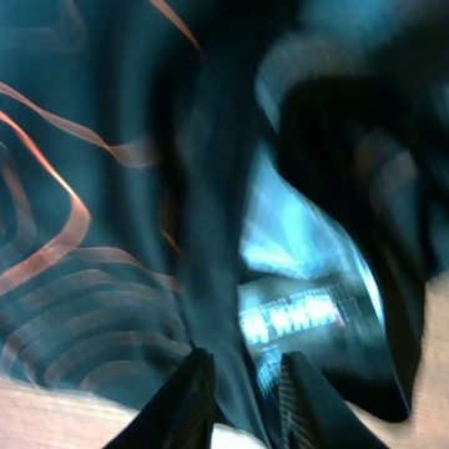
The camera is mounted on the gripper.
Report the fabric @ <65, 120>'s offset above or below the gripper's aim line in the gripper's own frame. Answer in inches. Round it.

Up 2 inches

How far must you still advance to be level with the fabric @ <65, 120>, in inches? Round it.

Roughly 3 inches

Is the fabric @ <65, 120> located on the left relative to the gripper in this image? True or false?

True

